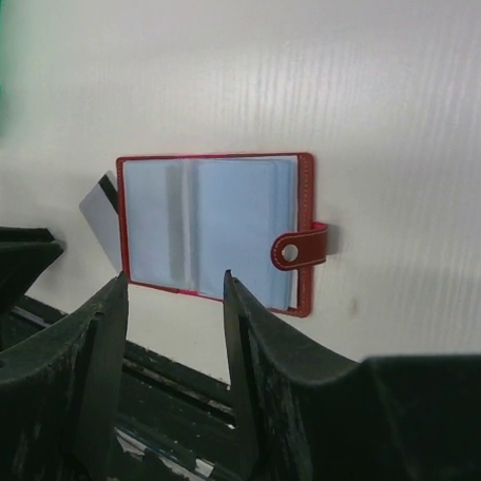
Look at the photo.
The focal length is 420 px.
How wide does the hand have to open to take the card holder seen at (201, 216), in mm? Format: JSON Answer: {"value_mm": 96}
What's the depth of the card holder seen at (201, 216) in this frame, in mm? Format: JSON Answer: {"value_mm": 289}
